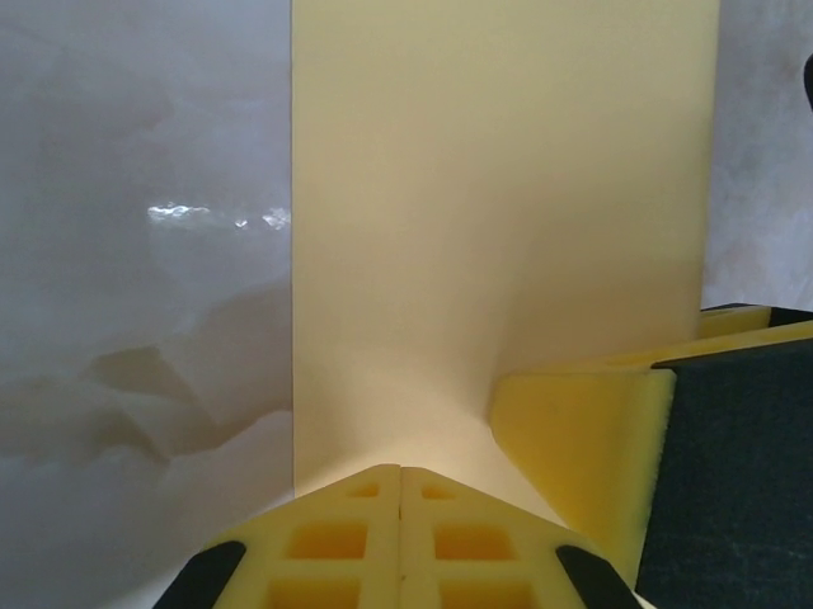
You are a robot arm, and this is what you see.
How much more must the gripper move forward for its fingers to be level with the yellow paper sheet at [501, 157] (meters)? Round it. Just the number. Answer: 0.04
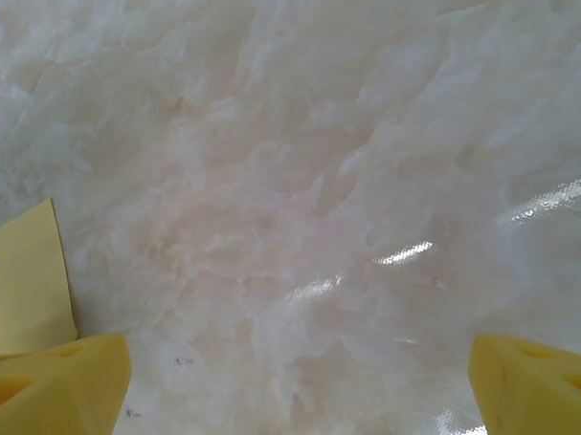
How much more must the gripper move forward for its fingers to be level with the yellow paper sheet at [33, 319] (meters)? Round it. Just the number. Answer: 0.14
